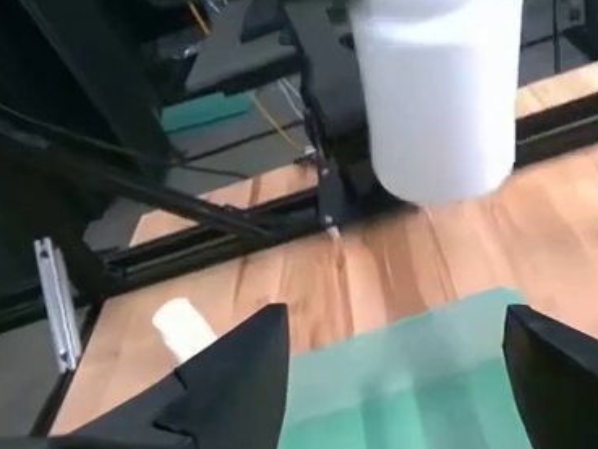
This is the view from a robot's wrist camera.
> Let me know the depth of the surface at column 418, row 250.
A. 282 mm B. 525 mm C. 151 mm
B. 525 mm
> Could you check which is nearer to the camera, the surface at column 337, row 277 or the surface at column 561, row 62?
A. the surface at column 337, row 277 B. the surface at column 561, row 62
A. the surface at column 337, row 277
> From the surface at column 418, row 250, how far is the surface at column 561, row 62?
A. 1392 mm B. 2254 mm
B. 2254 mm
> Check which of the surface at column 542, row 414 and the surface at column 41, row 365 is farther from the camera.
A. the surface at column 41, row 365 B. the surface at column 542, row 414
A. the surface at column 41, row 365
